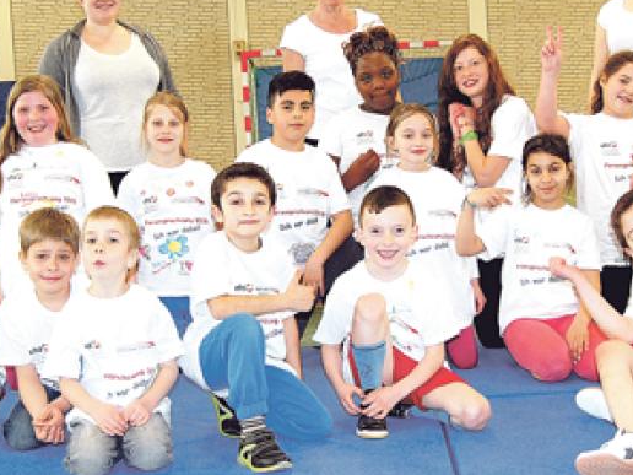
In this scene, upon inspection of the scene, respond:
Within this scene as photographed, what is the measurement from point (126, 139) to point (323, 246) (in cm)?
107

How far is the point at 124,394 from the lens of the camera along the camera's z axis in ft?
10.4

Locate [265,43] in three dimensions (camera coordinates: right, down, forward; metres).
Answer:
(-0.72, -2.73, 13.84)

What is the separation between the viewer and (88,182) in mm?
3933

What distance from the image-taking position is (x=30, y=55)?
14051 millimetres

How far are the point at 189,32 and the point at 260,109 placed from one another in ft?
5.85

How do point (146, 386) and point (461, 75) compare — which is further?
point (461, 75)

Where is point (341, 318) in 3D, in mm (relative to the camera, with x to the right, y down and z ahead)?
(87, 278, 3394)

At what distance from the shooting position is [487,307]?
4738 mm

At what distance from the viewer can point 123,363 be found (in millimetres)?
3156

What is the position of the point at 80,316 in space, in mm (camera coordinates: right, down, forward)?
(-738, 245, 3126)

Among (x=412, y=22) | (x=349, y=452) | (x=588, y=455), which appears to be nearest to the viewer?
(x=588, y=455)

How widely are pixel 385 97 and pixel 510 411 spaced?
1.57 metres

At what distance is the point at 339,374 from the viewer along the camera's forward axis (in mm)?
3386

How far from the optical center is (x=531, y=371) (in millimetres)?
3886

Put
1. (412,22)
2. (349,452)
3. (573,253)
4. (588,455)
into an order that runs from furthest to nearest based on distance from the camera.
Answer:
(412,22)
(573,253)
(349,452)
(588,455)

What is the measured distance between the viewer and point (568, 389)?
12.1 feet

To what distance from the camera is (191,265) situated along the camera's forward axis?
407 cm

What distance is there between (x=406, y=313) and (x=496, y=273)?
1.47 meters

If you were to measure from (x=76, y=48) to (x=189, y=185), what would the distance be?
35.9 inches

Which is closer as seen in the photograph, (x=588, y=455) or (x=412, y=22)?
(x=588, y=455)

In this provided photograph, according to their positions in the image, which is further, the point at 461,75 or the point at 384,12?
the point at 384,12

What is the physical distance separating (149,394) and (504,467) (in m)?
1.12
